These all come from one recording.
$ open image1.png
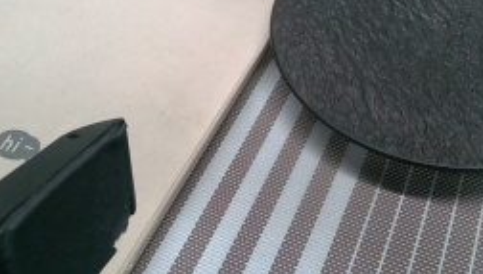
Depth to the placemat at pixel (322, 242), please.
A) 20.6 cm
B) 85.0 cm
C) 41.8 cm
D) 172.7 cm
A
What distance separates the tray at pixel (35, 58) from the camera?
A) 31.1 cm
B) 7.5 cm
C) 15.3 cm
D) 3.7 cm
A
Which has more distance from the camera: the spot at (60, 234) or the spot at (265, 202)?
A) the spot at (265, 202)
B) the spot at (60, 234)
A
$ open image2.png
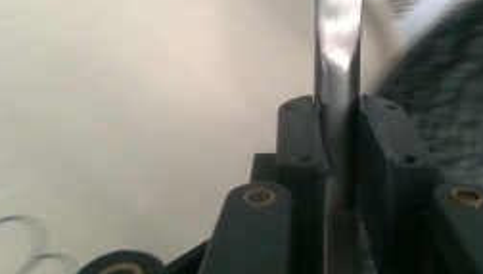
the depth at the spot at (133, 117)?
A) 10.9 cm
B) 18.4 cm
B
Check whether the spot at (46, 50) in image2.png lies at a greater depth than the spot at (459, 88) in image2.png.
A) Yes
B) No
A
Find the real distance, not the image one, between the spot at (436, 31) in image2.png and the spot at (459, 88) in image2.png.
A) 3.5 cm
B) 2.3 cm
B
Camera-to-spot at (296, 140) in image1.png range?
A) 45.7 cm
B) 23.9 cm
B
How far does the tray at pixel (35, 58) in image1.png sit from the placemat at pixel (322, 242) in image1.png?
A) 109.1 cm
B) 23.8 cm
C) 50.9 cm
B
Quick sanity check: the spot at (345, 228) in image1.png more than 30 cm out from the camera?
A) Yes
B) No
B
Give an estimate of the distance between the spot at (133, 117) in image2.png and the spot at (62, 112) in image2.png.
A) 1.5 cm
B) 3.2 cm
B
